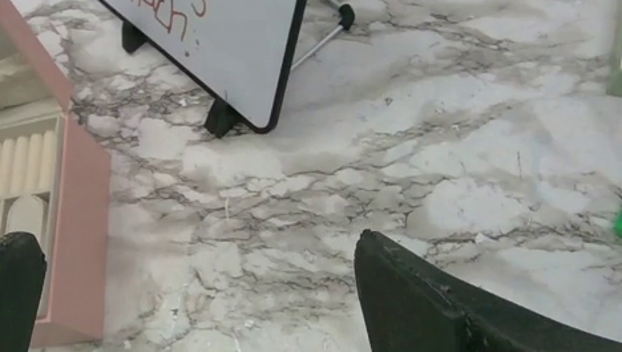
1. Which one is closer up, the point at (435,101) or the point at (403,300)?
the point at (403,300)
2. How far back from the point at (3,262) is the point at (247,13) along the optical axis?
31.3 centimeters
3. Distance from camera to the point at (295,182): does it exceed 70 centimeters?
no
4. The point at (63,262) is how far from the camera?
40.1 centimeters
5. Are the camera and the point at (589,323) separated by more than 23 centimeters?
yes
